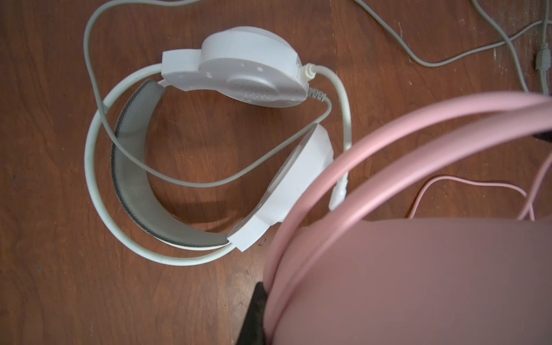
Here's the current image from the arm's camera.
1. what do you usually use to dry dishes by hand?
A dish towel
2. Does the white headset @ [250, 75] fall at a range of less than 3 in from the camera? Reply YES or NO.
NO
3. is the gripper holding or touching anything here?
Can't tell from this view
4. Depth estimate for the spot at pixel [253, 241], please. Give it in inches.
7.1 in
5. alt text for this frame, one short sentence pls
Top-down view of headphones and loose cables on a brown wooden surface, with a blurry pink object up close.
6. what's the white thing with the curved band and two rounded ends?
It's a white over-ear headset with a mic boom.
